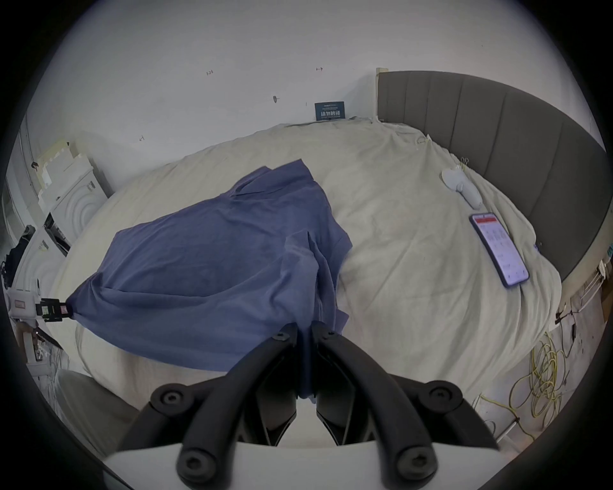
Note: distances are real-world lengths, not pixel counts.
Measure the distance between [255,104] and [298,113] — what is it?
0.26 m

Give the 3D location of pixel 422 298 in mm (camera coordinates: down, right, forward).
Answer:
(67, 145, 192)

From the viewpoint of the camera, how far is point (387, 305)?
19.7 cm

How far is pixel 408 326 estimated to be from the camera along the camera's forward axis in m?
0.17

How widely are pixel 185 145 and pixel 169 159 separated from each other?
17.2 centimetres

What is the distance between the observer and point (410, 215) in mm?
282

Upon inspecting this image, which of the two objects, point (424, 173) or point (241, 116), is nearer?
point (424, 173)

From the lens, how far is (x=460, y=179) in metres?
0.30

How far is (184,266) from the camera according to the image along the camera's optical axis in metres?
0.25

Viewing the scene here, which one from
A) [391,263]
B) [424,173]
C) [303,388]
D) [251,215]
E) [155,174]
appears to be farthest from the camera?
[155,174]

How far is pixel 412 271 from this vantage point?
0.717ft

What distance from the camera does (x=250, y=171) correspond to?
45.8cm

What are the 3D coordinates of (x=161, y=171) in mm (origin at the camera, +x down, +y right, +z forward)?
(-426, -834, 765)

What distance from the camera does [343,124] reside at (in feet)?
2.31

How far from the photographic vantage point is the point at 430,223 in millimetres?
266

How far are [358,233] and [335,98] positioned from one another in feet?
3.31

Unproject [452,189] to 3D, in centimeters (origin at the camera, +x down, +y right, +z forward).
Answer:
(-12.8, 33.6, 31.7)

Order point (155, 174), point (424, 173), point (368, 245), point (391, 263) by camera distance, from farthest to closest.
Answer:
point (155, 174), point (424, 173), point (368, 245), point (391, 263)

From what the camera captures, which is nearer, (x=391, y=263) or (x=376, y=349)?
(x=376, y=349)

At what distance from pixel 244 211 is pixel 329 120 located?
0.91 m

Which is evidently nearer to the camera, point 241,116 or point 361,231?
point 361,231

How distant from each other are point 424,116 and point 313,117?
670mm

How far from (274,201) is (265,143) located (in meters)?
0.48
